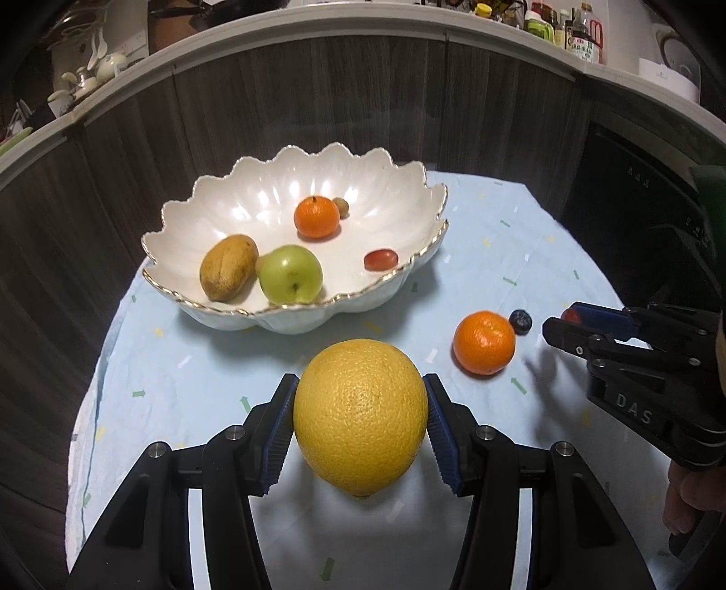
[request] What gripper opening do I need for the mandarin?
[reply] The mandarin: about 1.8 inches.
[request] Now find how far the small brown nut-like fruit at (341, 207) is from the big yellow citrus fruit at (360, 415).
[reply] Close to 10.1 inches.
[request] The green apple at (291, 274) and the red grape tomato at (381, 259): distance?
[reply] It's about 3.2 inches.
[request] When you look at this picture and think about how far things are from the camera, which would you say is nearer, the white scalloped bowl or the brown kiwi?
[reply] the brown kiwi
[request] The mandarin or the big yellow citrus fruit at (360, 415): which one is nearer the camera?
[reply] The big yellow citrus fruit, by the look of it.
